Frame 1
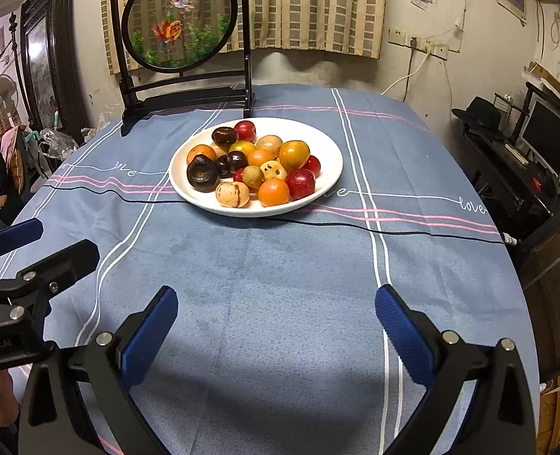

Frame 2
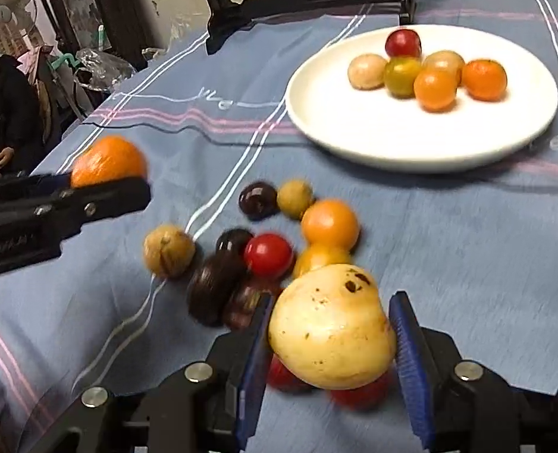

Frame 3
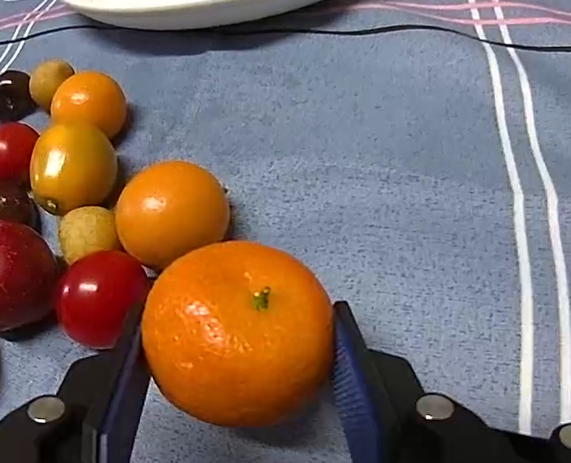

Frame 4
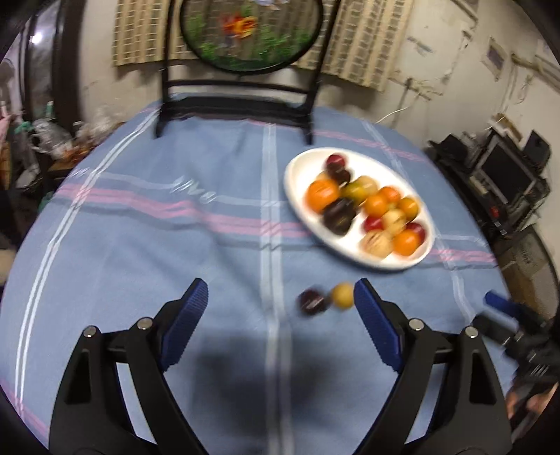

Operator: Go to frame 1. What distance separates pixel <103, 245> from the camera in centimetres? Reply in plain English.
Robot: Looks like 25.0 cm.
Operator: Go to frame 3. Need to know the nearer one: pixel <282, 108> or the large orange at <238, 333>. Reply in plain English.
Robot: Looks like the large orange at <238, 333>.
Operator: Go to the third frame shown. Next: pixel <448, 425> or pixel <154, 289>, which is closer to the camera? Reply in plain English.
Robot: The closer one is pixel <448, 425>.
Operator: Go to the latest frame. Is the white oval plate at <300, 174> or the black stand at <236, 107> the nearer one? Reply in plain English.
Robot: The white oval plate sits closer.
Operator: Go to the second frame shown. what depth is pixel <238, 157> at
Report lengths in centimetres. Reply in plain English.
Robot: Depth: 34.5 cm.
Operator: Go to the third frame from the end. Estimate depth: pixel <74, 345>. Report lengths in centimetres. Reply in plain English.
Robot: 25.0 cm or so.
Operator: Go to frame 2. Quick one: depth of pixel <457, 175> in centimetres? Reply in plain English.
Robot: It's 24.4 cm away.
